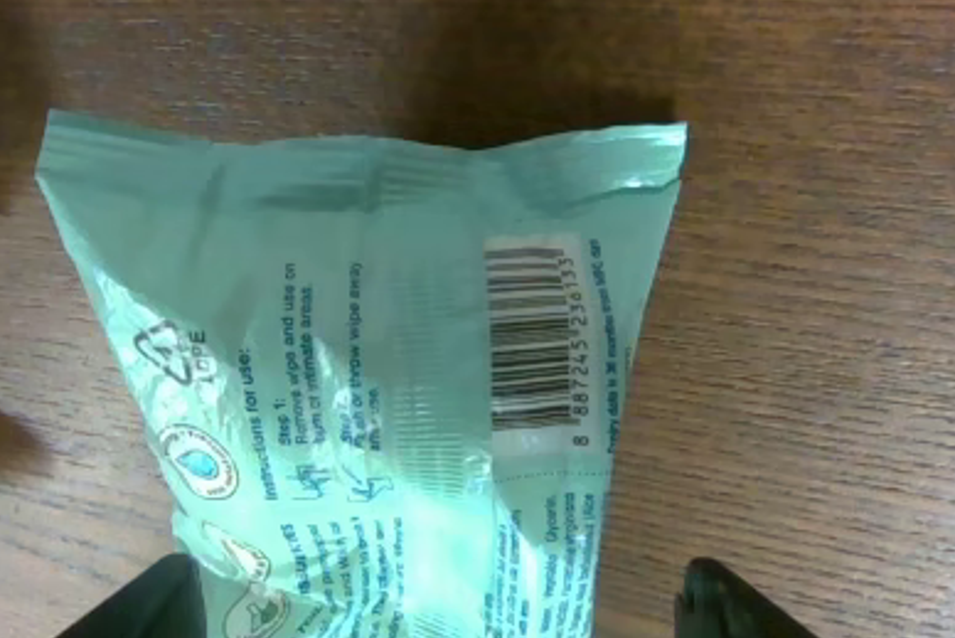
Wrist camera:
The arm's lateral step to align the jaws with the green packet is 0.8 cm left.
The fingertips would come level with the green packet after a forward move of 1.5 cm.
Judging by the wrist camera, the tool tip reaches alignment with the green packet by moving up.
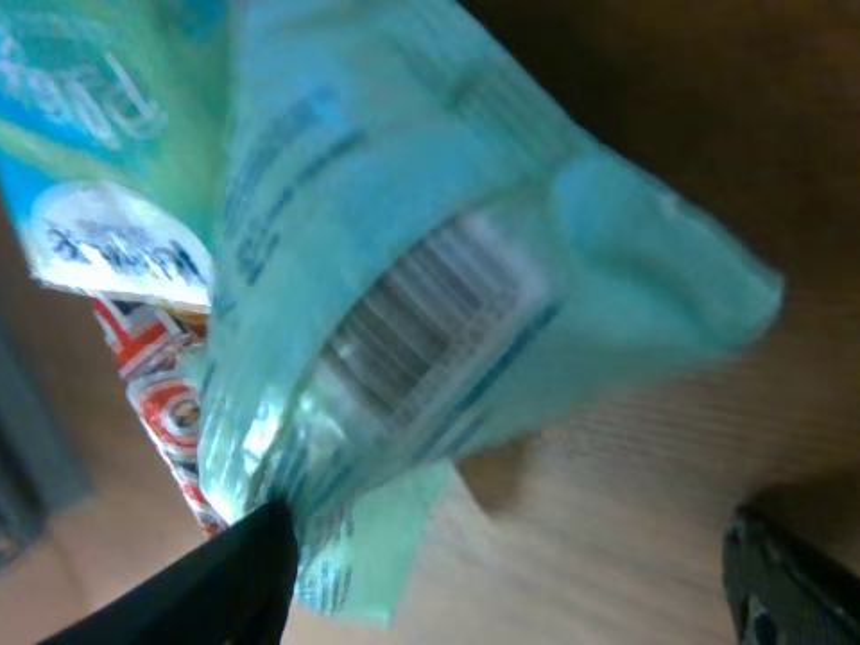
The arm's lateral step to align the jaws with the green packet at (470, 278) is 0.3 cm left.
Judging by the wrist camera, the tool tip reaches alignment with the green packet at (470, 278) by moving up.
